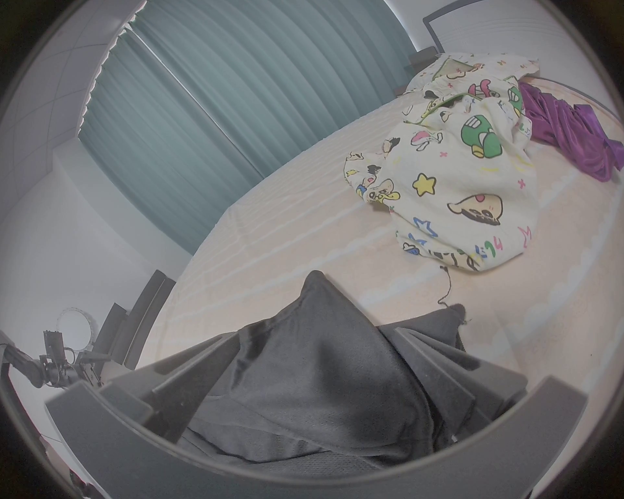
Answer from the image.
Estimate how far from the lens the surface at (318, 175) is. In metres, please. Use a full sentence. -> The estimated depth of the surface at (318, 175) from the camera is 0.47 metres.
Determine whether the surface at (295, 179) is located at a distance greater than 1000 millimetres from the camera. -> No
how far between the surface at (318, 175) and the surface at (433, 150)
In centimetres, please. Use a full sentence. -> The distance from the surface at (318, 175) to the surface at (433, 150) is 37 centimetres.
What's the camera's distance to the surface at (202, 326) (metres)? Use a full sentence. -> Seen from the camera, the surface at (202, 326) lies at a depth of 0.30 metres.
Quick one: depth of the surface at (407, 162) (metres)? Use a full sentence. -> From where the picture was taken, the surface at (407, 162) is about 0.15 metres away.
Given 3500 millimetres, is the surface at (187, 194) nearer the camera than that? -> Yes
